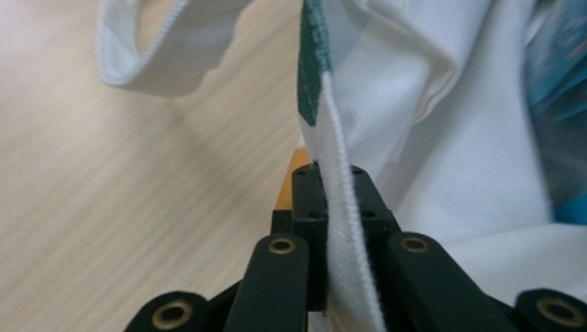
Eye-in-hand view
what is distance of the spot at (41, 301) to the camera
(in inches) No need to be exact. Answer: The depth is 6 inches.
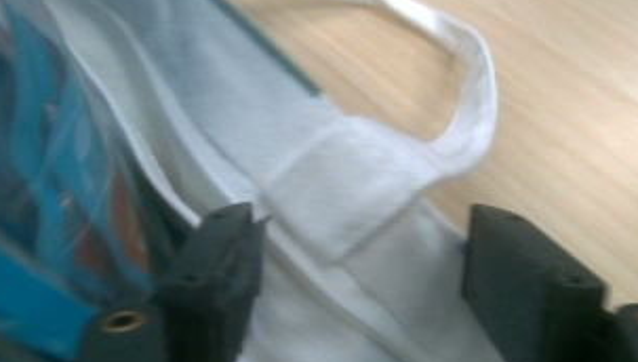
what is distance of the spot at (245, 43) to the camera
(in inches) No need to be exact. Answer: The depth is 9 inches.
